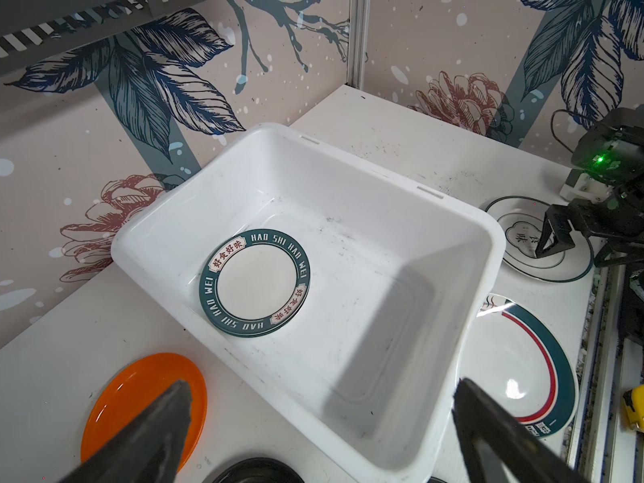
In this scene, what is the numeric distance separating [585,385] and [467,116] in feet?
2.03

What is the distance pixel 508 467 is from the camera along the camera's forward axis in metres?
0.07

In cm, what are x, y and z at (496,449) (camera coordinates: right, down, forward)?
(4.7, 5.3, 7.5)

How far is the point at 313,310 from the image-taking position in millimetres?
442

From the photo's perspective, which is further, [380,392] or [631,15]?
[631,15]

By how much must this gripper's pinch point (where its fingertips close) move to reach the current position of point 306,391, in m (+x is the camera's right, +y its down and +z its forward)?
(-0.020, 0.144, 0.285)

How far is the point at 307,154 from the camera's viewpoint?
1.478ft

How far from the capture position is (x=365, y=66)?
32.75 inches

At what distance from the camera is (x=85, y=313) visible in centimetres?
44.9

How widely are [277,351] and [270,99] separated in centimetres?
54.1

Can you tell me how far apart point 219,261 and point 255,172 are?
0.546ft

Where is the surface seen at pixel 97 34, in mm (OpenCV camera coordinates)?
(-214, -185, 254)

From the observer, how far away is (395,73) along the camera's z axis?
0.79 metres

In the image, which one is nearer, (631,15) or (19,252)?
(19,252)

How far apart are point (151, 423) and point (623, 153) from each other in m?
0.49

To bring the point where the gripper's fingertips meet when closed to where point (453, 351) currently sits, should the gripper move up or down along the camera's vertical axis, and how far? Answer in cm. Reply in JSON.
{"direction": "down", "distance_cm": 5.1}

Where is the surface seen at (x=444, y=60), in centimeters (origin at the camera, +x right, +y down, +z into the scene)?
(31.3, -43.2, 68.2)

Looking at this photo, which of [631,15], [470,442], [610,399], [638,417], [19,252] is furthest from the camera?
[631,15]

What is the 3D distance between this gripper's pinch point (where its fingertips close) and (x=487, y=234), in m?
0.33

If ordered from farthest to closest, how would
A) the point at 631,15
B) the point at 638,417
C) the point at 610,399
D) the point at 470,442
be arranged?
the point at 631,15
the point at 610,399
the point at 638,417
the point at 470,442

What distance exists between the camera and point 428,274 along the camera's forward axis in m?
0.46

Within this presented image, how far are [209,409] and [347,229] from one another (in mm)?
339

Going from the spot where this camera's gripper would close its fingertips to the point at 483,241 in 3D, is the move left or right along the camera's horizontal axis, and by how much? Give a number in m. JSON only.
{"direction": "right", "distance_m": 0.207}

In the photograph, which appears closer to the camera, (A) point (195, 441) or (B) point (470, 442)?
(B) point (470, 442)

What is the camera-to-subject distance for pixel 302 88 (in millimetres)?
726

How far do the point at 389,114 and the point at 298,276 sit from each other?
52.7 cm

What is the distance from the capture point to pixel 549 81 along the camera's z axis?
0.58 m
